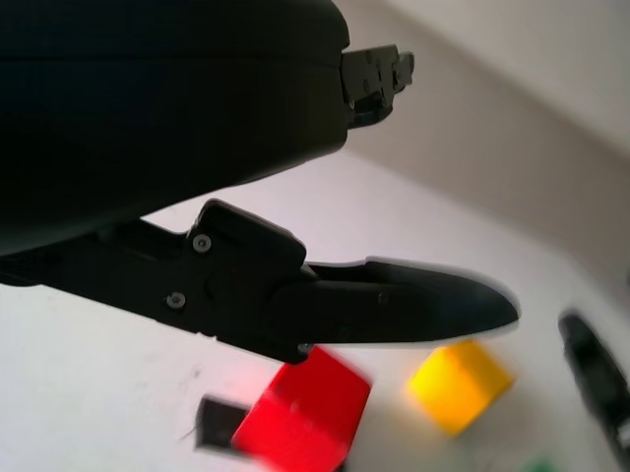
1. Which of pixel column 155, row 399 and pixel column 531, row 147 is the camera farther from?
pixel column 531, row 147
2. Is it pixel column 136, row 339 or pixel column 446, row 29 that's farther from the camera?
pixel column 446, row 29
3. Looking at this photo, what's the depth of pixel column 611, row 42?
55.7 centimetres
